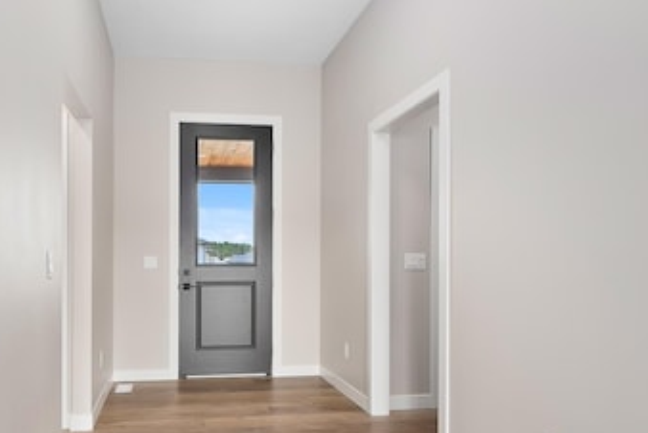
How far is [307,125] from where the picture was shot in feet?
17.1

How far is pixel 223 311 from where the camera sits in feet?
16.0

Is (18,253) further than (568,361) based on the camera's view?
No

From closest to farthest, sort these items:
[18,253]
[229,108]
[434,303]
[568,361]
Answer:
[18,253] → [568,361] → [434,303] → [229,108]

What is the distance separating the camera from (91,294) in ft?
10.6

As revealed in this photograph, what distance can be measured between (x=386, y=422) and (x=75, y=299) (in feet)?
7.26

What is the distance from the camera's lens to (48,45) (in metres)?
2.17

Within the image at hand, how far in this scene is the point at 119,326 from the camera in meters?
4.51

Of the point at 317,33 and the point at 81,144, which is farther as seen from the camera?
the point at 317,33

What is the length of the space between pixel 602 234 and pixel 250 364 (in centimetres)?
361

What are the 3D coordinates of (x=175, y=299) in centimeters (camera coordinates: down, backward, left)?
(75, -468, 135)

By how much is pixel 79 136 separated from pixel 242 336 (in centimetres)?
241

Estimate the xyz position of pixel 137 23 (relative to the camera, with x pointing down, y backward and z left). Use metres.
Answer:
(-1.45, -4.14, 1.44)

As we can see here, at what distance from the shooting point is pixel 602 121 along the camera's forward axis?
1966 mm

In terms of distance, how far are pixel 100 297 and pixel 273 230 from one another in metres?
1.82

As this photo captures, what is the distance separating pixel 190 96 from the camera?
16.1 feet

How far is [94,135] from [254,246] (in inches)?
77.3

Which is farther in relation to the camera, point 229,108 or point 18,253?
point 229,108

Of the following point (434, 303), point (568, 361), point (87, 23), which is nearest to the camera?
point (568, 361)

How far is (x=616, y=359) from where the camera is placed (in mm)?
1831

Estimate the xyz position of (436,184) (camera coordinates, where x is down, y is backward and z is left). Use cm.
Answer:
(-21, -422, -78)

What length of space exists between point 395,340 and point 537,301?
6.26 ft

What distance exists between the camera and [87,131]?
328cm
